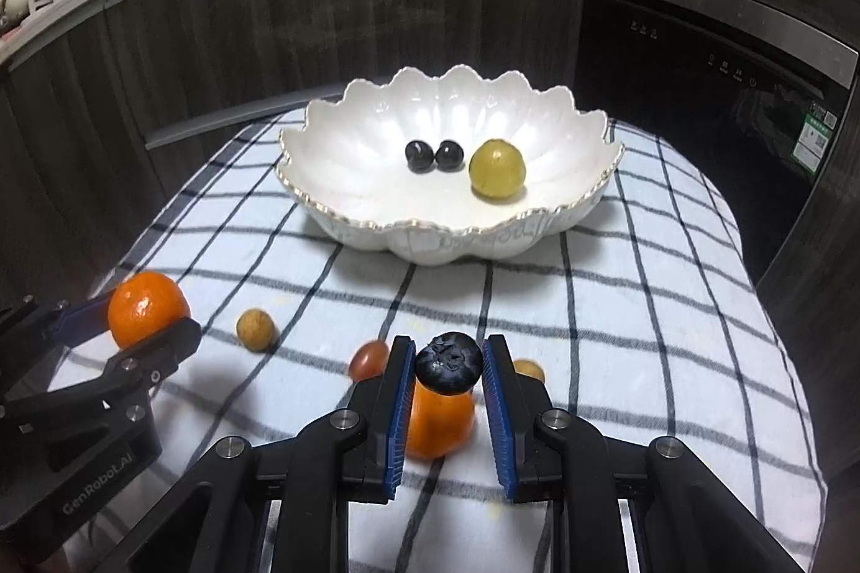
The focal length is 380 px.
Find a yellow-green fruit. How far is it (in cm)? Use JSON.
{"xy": [496, 164], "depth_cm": 30.3}
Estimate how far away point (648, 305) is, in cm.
24.1
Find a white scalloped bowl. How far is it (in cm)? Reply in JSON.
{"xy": [343, 167], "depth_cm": 35.3}
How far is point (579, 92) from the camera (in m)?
0.804
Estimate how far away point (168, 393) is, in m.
0.186
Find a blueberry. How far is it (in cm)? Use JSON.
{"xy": [450, 363], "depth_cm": 11.2}
